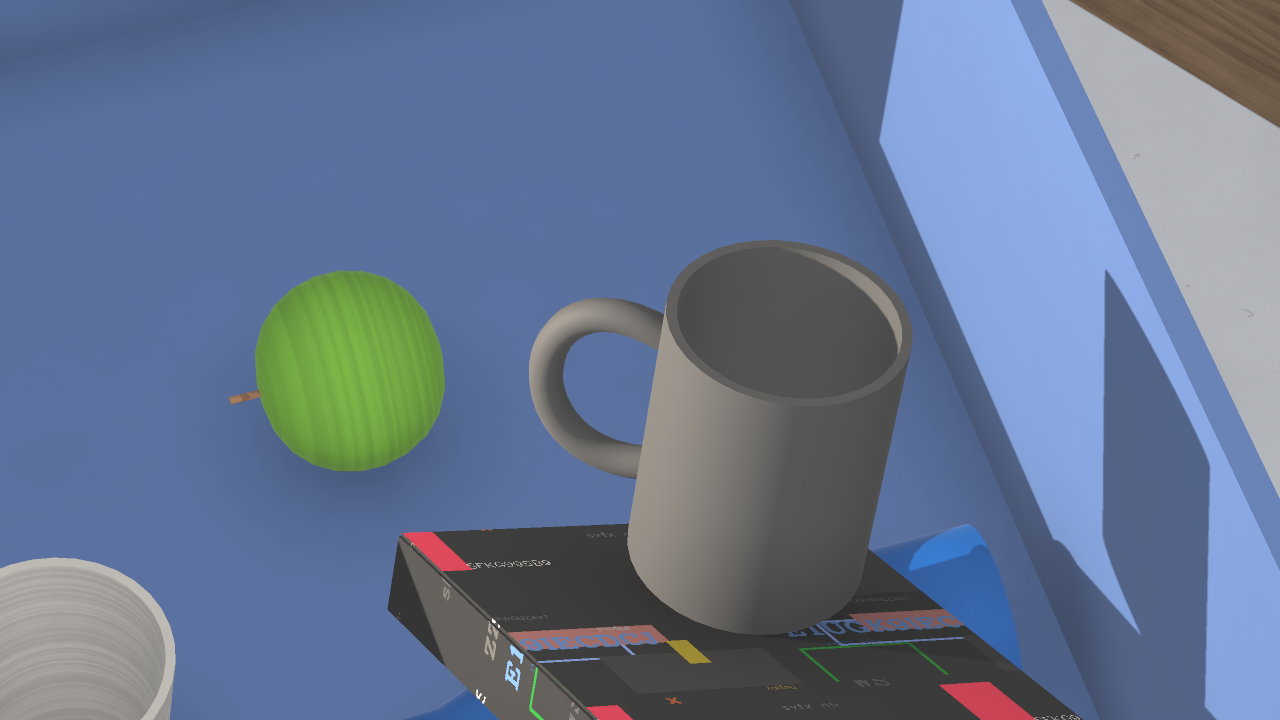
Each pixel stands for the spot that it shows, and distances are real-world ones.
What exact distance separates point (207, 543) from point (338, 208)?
146 millimetres

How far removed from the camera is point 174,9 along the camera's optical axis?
5.324ft

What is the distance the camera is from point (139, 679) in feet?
4.637

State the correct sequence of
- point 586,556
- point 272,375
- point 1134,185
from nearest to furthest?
point 586,556 < point 272,375 < point 1134,185

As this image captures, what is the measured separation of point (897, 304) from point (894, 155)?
264 mm

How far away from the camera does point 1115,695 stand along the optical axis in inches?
55.91

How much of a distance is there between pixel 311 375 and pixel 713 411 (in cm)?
24.9

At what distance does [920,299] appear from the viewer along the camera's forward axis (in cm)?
154.6

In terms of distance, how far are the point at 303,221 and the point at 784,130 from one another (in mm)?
172

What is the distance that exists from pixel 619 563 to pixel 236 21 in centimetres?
37.5

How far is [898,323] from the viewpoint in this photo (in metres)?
1.271

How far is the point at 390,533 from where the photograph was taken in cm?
149.3

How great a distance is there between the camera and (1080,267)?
133.8cm

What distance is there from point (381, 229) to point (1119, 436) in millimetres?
332

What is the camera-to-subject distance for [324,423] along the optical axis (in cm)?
146.5

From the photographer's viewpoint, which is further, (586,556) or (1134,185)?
(1134,185)

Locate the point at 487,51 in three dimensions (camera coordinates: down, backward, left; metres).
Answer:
(-0.110, -1.619, 0.054)

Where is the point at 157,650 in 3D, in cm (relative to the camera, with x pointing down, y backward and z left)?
(8.9, -138.9, 14.7)

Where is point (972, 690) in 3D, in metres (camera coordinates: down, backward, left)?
(0.093, -1.284, -0.094)

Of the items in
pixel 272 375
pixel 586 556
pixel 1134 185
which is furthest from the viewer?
pixel 1134 185

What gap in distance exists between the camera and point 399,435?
1.474 m

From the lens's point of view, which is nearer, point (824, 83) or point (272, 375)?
point (272, 375)

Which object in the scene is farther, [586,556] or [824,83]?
[824,83]
